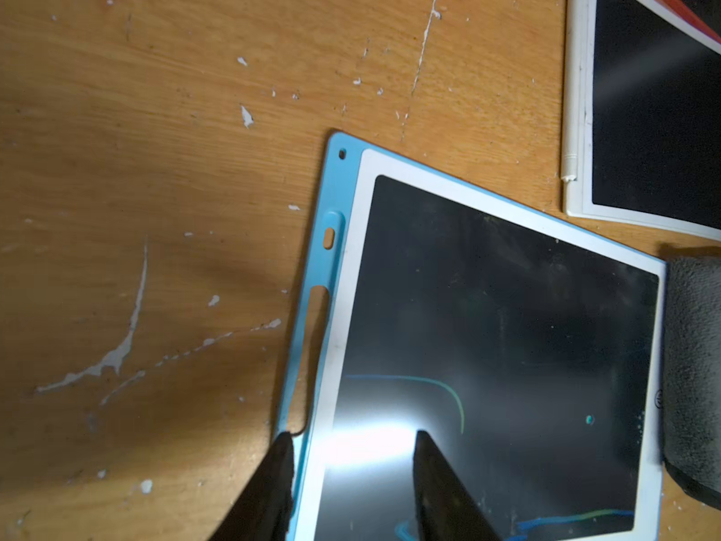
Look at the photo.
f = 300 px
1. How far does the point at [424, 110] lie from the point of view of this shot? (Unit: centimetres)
15.7 centimetres
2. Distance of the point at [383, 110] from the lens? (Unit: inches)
5.8 inches
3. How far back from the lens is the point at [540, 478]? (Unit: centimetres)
18.4 centimetres
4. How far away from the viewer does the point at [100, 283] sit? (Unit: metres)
0.103 metres
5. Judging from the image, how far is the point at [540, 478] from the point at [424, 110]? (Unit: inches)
8.2 inches
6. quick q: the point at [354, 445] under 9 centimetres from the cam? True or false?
false
